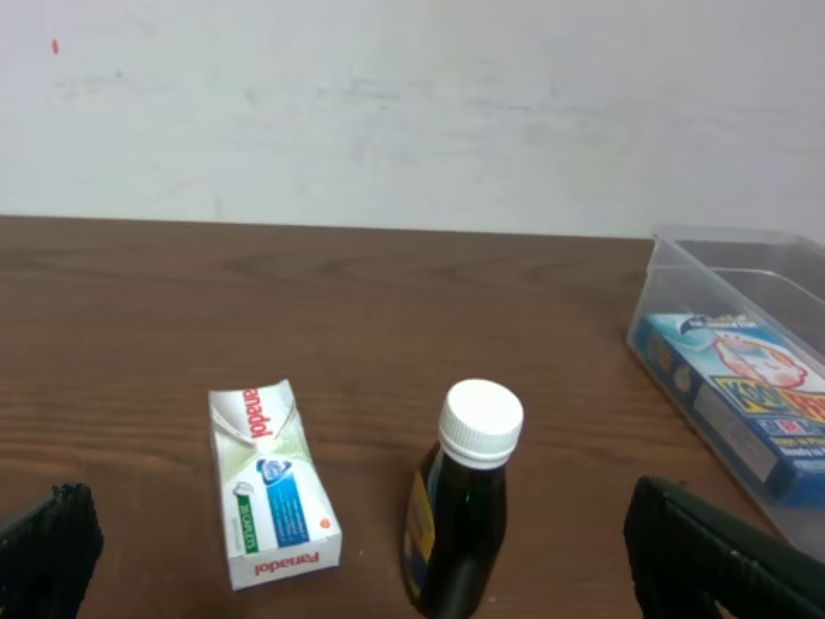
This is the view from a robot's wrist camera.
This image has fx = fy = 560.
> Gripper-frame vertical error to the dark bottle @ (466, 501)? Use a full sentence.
The up/down offset of the dark bottle @ (466, 501) from the tool axis, in the gripper frame, is 88mm down.
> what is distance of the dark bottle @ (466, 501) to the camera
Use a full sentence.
The range from the camera to the dark bottle @ (466, 501) is 214mm.
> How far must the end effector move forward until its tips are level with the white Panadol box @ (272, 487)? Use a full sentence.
The along-axis distance from the fingertips to the white Panadol box @ (272, 487) works out to 132mm.
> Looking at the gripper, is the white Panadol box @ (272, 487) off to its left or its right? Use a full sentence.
With respect to the fingers, the white Panadol box @ (272, 487) is located on the left.
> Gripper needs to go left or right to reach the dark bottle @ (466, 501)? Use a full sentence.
Relative to my fingers, the dark bottle @ (466, 501) is on my right.
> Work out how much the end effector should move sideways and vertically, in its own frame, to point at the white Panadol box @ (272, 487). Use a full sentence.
The alignment correction needed for the white Panadol box @ (272, 487) in the end effector's frame is 37mm left and 121mm down.
